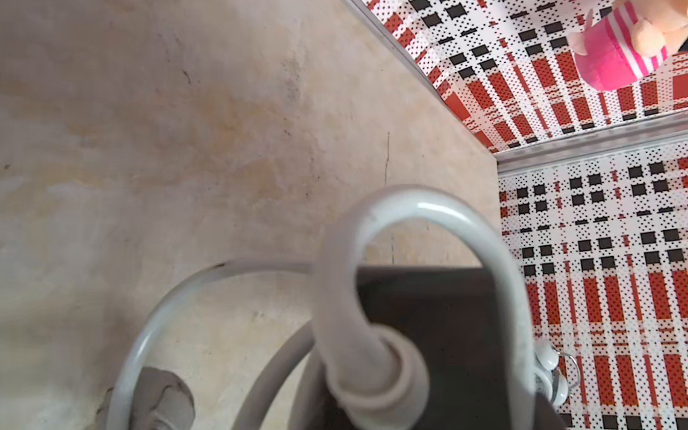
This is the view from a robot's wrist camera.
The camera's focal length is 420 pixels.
**Question:** Need to know how much deeper the point at (242,21) is than the point at (28,276). Measure in millimetres.
**Answer:** ~106 millimeters

**Question:** Tell me how far into the scene the point at (145,117) sits, measured from the camera. Measure in millimetres.
**Answer:** ~259 millimeters

**Question:** I'm trying to figure out if the point at (184,81) or the point at (324,10) is closer to the camera. Which?
**Answer:** the point at (184,81)

**Question:** Is the point at (554,66) at a shallower depth than the point at (85,116)? Answer yes or no.
**Answer:** no

**Question:** Can you measure the point at (28,276) to the point at (184,81) in millimetres?
**Answer:** ~125 millimeters

